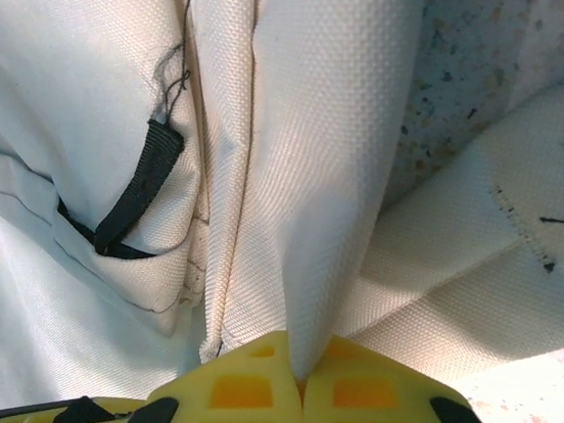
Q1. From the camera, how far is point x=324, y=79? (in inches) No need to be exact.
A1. 3

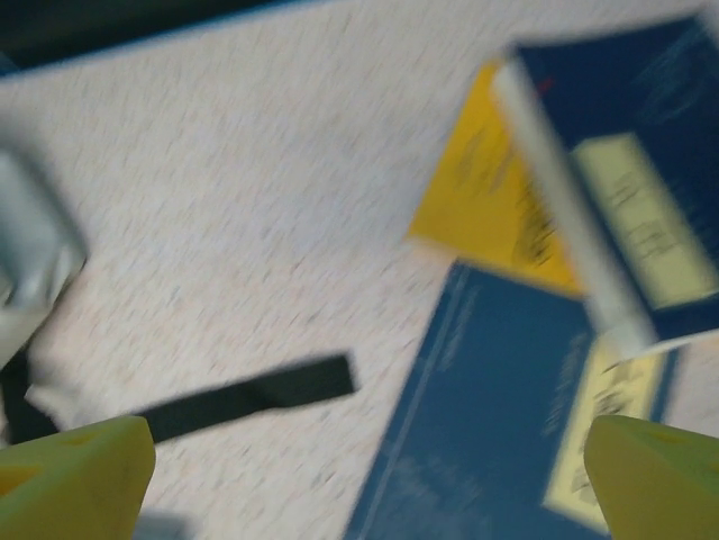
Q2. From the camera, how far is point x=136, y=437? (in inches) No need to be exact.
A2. 3

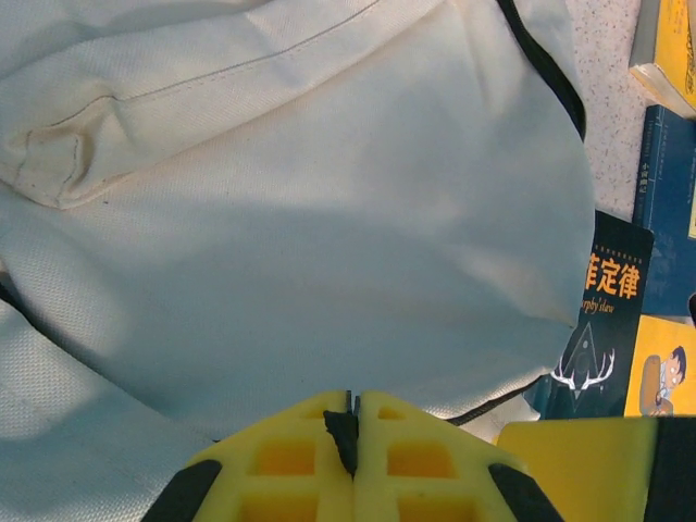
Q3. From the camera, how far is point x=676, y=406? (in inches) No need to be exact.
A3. 16

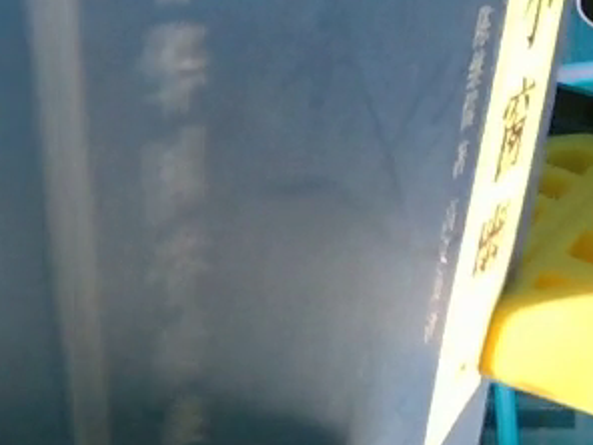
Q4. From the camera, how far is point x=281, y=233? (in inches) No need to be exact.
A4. 3

